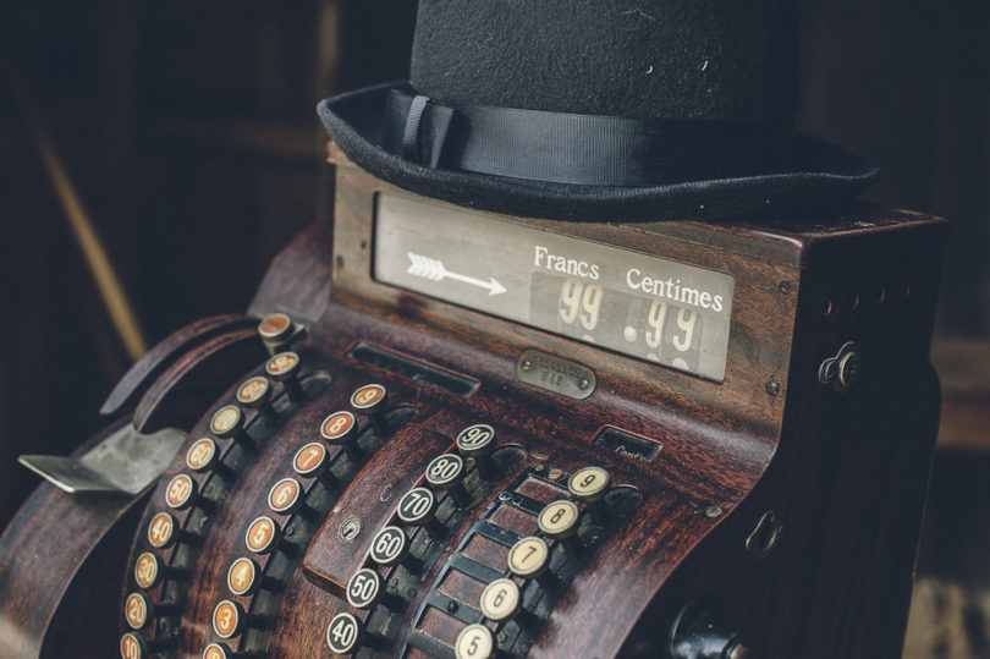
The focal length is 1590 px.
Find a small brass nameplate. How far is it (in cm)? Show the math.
Position in the image: (555, 374)
Endpoints: (516, 361), (594, 386)
Size in the image = √((594 - 516)² + (386 - 361)²) = 82 px
Real size ≈ 4.5 cm
Distance = focal length · real size / size in the image = 1590 · 4.5 / 82 = 87.3 cm
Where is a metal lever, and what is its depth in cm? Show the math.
Position in the image: (111, 462)
Endpoints: (17, 461), (185, 439)
Size in the image = √((185 - 17)² + (461 - 439)²) = 169 px
Real size ≈ 10.4 cm
Distance = focal length · real size / size in the image = 1590 · 10.4 / 169 = 97.8 cm
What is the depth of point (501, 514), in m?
0.81
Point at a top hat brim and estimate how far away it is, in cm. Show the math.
Position in the image: (597, 201)
Endpoints: (333, 137), (861, 191)
Size in the image = √((861 - 333)² + (191 - 137)²) = 531 px
Real size ≈ 26.9 cm
Distance = focal length · real size / size in the image = 1590 · 26.9 / 531 = 80.5 cm
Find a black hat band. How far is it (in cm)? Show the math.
Position in the image: (582, 144)
Endpoints: (388, 133), (791, 155)
Size in the image = √((791 - 388)² + (155 - 133)²) = 404 px
Real size ≈ 21.0 cm
Distance = focal length · real size / size in the image = 1590 · 21.0 / 404 = 82.6 cm
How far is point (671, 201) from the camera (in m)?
0.78
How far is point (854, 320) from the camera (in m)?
0.80
